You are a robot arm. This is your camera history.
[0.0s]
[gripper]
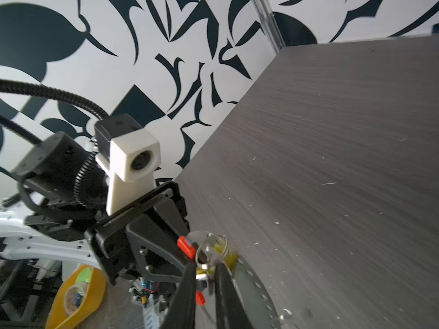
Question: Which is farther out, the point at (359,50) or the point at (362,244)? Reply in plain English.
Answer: The point at (359,50), I'd say.

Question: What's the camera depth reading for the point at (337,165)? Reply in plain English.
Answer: Maybe 0.364 meters.

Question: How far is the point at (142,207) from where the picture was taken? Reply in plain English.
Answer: Approximately 0.173 meters.

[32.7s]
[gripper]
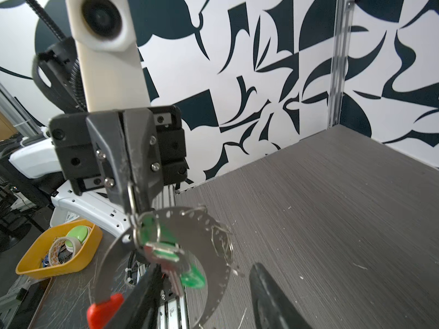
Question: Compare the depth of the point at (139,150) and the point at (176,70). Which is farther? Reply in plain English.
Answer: It would be the point at (176,70).

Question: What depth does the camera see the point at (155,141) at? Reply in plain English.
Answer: 0.141 meters, roughly.

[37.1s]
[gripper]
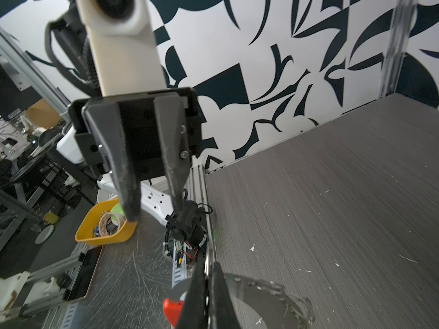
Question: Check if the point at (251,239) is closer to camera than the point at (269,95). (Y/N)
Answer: Y

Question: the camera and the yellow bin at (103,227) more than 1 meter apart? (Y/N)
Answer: N

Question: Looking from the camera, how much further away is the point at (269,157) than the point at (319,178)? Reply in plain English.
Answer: 0.127 meters.

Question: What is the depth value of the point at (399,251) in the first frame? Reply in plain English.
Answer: Around 0.261 meters.

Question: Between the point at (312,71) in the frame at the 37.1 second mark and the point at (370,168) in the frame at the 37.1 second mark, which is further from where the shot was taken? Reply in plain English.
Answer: Probably the point at (312,71) in the frame at the 37.1 second mark.

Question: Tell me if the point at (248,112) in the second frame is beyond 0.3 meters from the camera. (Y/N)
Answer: Y

